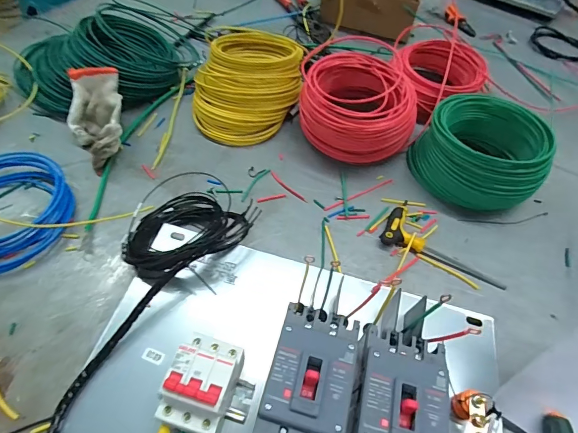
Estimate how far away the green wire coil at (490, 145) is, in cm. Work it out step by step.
Opposite edges: (406, 152), (555, 152)
Real span ≈ 23.2 cm
Span in pixels = 555 − 406 = 149 px
Focal length ≈ 370 px
Distance from the camera = focal length × real span / span in pixels = 370 × 23.2 / 149 = 57.6 cm
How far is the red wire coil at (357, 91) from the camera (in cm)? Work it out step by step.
Opposite edges: (356, 35), (356, 164)
Real span ≈ 21.6 cm
Span in pixels = 164 − 35 = 129 px
Distance from the camera = focal length × real span / span in pixels = 370 × 21.6 / 129 = 62.0 cm
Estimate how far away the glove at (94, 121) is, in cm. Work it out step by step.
Opposite edges: (95, 67), (97, 175)
Real span ≈ 17.0 cm
Span in pixels = √((97 − 95)² + (175 − 67)²) = 108 px
Distance from the camera = focal length × real span / span in pixels = 370 × 17.0 / 108 = 58.2 cm
